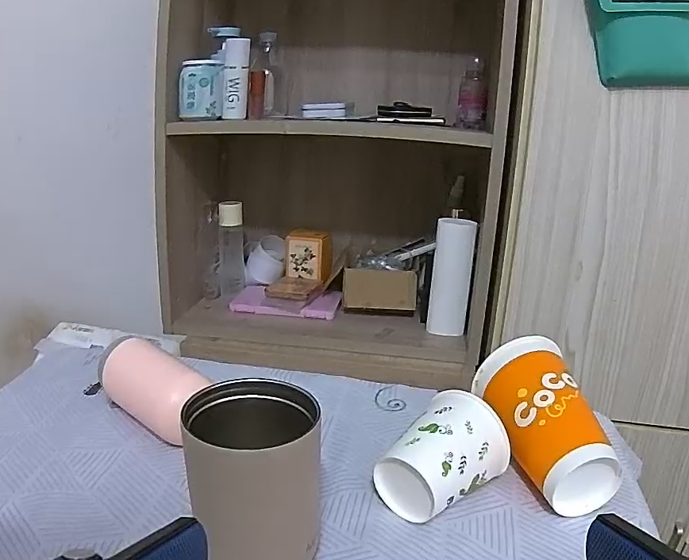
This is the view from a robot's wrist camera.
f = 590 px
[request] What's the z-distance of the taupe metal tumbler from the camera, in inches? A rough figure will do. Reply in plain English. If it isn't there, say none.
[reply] Roughly 11 inches.
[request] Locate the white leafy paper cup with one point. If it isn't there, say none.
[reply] x=442, y=468
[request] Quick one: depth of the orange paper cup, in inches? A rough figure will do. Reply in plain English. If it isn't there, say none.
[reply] About 15 inches.
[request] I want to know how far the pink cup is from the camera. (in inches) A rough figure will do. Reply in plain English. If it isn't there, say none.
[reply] 17 inches or so.
